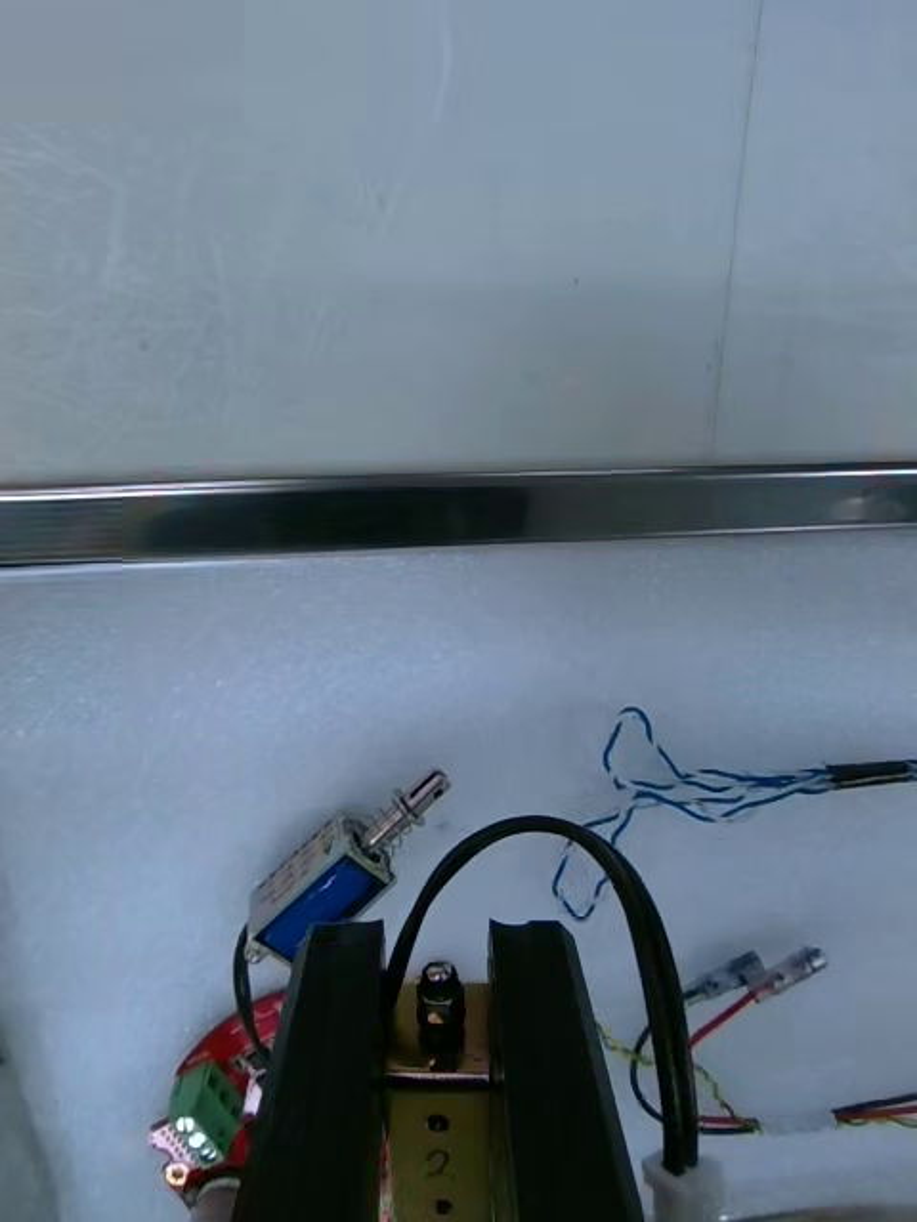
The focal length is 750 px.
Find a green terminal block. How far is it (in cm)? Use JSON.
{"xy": [209, 1114], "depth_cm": 17.4}
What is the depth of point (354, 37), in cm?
12.1
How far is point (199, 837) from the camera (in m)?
0.163
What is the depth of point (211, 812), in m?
0.162
